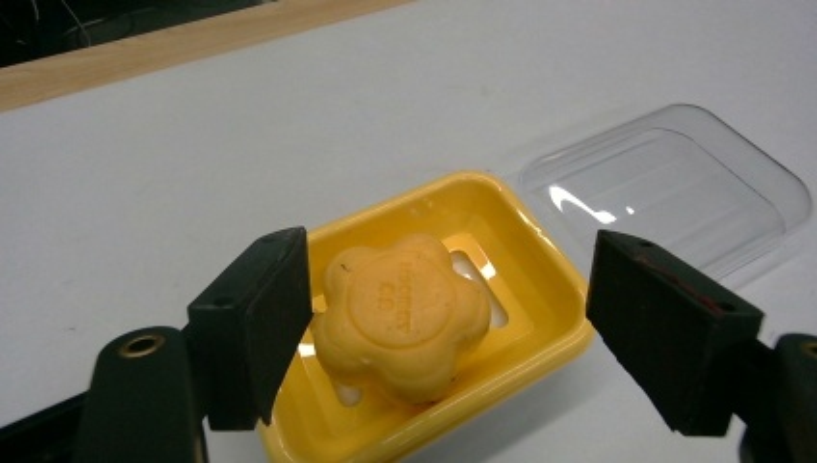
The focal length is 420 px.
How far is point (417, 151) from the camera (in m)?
0.250
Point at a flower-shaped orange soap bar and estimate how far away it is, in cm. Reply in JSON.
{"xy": [403, 319], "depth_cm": 14.3}
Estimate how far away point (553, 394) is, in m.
0.174
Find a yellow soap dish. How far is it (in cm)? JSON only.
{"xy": [463, 209], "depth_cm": 20.1}
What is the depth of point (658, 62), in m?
0.299
